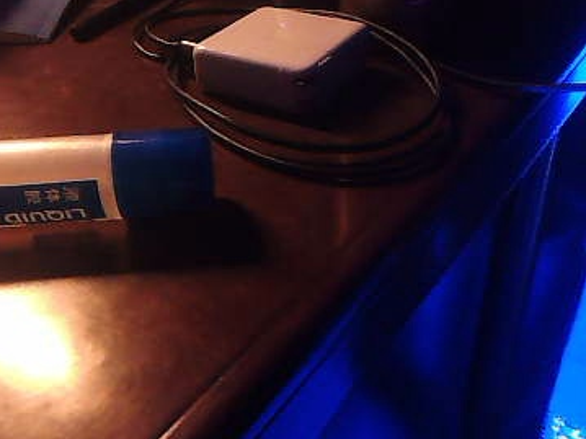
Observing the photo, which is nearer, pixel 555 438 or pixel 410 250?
pixel 410 250

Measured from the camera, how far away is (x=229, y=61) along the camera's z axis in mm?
421

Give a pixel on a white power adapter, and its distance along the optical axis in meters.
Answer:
(283, 56), 0.414 meters

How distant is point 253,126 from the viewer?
1.328 feet

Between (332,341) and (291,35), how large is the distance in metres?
0.219

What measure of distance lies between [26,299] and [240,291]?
83mm

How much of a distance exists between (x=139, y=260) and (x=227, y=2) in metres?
0.315

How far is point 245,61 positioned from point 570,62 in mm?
214

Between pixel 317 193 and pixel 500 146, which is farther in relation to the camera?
pixel 500 146

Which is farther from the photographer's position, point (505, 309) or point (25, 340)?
point (505, 309)

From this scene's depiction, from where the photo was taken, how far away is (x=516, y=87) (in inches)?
16.95

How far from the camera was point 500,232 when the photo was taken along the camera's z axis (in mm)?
916

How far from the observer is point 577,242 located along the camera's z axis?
1054 millimetres

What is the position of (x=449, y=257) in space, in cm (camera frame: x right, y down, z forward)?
(7.9, 1.9, 37.5)

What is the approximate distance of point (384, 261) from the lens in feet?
1.033

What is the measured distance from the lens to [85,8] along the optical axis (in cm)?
56.6

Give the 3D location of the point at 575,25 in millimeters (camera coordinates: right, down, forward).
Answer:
(195, -134, 526)

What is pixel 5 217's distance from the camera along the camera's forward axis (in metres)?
0.310
